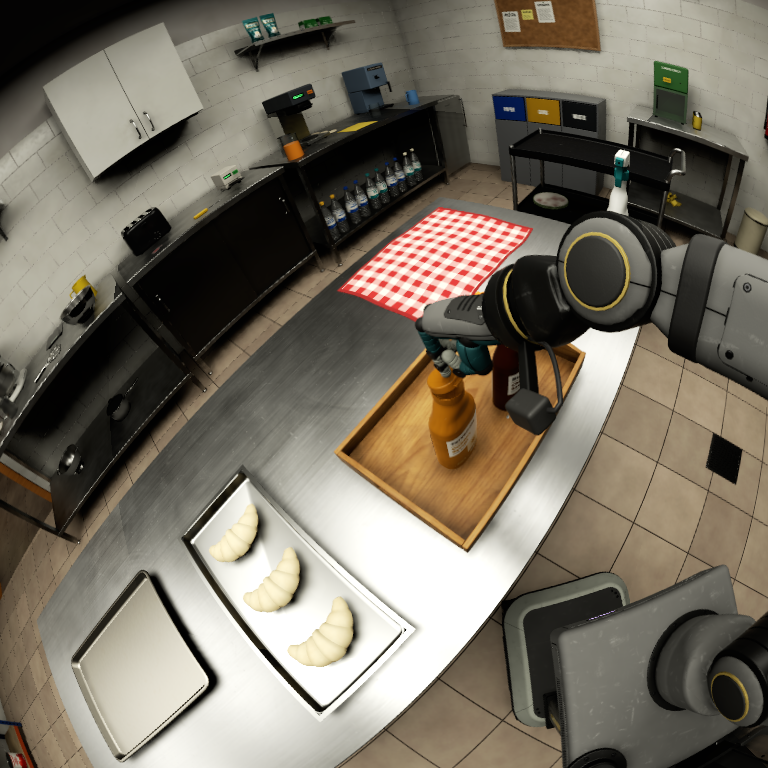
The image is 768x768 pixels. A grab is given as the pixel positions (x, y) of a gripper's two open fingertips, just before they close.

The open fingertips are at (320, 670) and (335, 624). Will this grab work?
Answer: No

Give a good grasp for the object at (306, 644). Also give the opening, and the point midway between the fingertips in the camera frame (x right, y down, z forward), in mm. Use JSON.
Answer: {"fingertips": [[313, 625], [350, 661]], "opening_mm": 73, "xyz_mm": [-70, 347, 375]}

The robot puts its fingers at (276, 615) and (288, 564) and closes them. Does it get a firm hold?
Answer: No

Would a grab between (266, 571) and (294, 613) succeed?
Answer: Yes

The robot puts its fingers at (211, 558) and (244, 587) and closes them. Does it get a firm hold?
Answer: No

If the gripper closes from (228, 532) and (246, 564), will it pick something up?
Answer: Yes

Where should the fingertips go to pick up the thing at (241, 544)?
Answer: [[231, 524], [255, 562]]

